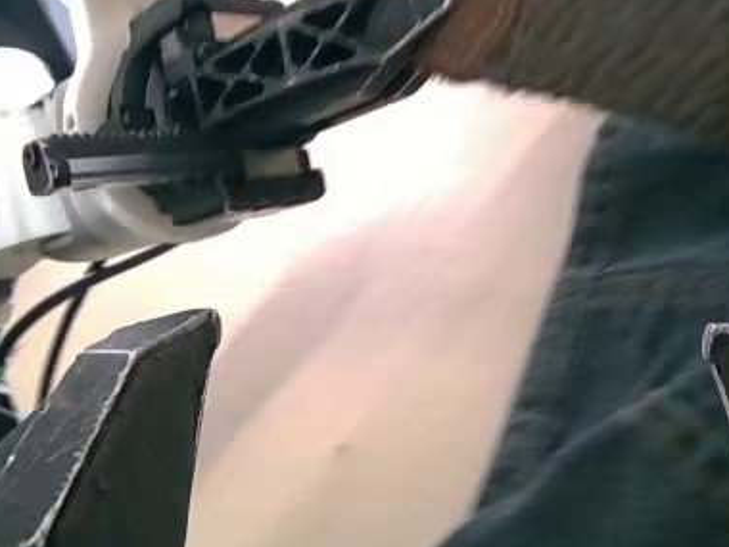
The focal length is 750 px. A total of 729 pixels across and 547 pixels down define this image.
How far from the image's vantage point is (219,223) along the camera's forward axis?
222 mm

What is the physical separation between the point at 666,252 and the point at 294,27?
13.1 cm

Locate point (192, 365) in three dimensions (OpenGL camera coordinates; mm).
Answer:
(-21, -12, -97)

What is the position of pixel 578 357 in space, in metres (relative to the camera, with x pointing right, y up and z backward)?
(0.065, -0.025, -0.222)

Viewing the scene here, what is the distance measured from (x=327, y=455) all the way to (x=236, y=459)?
0.159ft

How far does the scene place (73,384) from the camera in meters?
0.077

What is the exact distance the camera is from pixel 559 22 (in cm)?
14.0

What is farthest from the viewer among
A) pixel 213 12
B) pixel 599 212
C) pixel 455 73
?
pixel 599 212

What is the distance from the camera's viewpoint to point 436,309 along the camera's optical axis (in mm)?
282

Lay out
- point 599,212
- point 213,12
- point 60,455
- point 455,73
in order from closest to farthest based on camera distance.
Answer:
point 60,455
point 455,73
point 213,12
point 599,212

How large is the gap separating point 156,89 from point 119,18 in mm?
25

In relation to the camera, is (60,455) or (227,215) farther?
(227,215)

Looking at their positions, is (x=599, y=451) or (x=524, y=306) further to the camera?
(x=524, y=306)

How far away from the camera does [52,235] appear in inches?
10.13

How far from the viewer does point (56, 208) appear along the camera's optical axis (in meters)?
0.254

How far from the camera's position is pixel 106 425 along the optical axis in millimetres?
70

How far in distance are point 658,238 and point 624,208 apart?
19mm

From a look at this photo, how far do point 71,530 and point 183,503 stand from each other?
0.092 feet

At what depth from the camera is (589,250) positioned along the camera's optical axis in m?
0.247

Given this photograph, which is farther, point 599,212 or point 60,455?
point 599,212

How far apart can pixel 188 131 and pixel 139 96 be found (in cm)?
2.6

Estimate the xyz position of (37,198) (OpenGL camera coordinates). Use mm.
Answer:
(-107, 25, -253)

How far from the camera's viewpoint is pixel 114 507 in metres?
0.070
